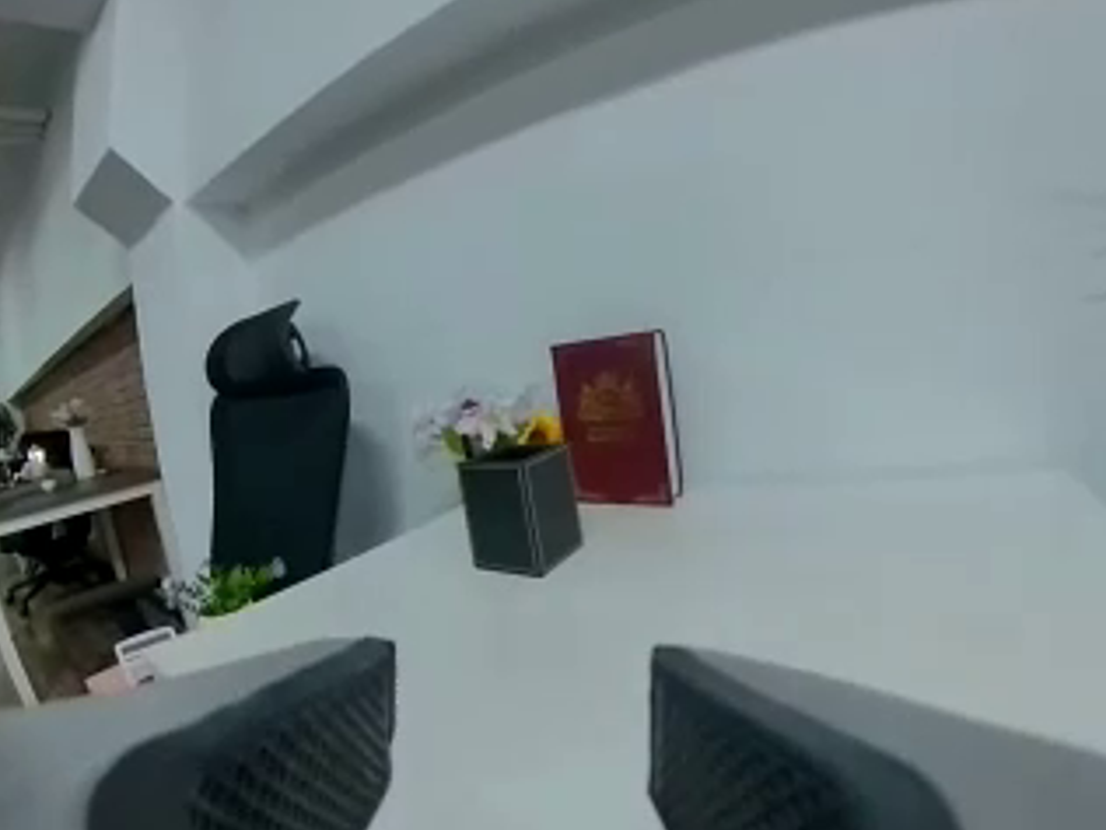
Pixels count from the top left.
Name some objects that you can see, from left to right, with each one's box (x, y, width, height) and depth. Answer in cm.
black office chair: [0, 427, 116, 189]; 239.1 cm
green potted plant: [161, 560, 126, 67]; 86.0 cm
black office chair: [206, 301, 144, 287]; 98.9 cm
flower bouquet: [413, 396, 168, 182]; 55.6 cm
dark gray flower pot: [458, 445, 123, 133]; 50.2 cm
red book: [553, 329, 129, 179]; 67.1 cm

